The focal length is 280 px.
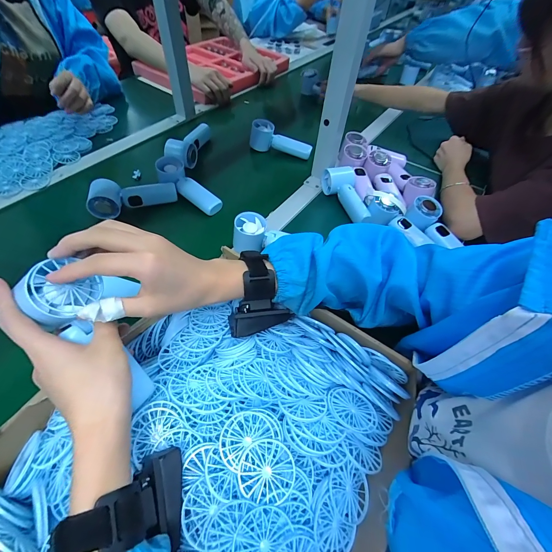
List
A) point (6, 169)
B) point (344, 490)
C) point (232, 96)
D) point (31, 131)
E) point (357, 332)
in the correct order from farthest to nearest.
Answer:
point (232, 96), point (31, 131), point (6, 169), point (357, 332), point (344, 490)

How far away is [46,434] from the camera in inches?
11.06

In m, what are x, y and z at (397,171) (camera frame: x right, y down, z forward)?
(0.271, -0.232, 0.632)

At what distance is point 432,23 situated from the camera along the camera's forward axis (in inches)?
34.93

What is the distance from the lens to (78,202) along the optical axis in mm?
967

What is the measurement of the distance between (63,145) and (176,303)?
640mm

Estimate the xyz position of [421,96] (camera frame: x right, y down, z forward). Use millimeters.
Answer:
(396, -487, 774)

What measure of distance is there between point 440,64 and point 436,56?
92mm

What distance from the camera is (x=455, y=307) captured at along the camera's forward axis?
26.9 cm

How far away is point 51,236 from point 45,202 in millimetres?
119

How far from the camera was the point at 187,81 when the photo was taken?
28.51 inches

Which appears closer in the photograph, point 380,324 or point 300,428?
point 300,428

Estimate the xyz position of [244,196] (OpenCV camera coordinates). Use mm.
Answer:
(-93, -235, 841)

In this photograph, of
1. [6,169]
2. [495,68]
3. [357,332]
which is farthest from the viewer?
[495,68]

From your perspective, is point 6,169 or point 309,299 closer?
point 309,299

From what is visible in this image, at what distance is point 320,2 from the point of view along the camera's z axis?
136.9 cm

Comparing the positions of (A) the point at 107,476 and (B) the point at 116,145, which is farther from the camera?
(B) the point at 116,145

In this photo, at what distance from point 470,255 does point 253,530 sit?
31.4 cm

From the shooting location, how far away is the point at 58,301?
246 millimetres

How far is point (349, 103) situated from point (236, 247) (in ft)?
1.416

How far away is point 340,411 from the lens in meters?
0.298

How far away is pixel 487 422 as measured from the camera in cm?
20.0

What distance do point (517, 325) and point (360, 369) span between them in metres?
0.191
